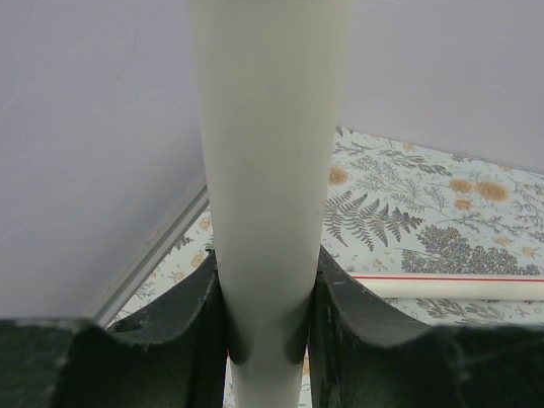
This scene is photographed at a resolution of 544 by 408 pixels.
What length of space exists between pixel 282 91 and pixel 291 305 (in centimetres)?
5.8

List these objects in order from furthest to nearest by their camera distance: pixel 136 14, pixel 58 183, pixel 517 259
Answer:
pixel 517 259, pixel 136 14, pixel 58 183

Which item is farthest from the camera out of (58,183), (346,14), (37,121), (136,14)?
(136,14)

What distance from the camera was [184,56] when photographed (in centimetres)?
49.9

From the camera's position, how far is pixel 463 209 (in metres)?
0.504

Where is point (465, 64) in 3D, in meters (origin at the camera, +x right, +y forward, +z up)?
(0.253, 0.510, 0.183)

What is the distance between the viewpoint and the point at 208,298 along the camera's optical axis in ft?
0.316

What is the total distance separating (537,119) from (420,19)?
204mm

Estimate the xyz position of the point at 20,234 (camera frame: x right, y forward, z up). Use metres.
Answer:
(-0.221, 0.349, -0.027)

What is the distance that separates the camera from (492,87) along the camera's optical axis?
0.514m

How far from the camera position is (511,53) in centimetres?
48.0

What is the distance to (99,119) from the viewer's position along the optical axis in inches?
15.62

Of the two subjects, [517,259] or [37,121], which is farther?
[517,259]

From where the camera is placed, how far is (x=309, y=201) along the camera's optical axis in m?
0.082

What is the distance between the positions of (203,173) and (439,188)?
13.67 inches

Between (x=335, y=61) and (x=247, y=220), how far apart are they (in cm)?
3.5

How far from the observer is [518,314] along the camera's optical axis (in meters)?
0.394

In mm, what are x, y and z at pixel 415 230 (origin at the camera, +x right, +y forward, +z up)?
(175, 481, -32)

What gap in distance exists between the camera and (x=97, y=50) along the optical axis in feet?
1.215

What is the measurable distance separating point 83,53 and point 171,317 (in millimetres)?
351

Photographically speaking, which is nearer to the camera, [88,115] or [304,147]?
[304,147]

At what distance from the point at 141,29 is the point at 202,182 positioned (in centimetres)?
25.4

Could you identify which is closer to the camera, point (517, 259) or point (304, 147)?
point (304, 147)
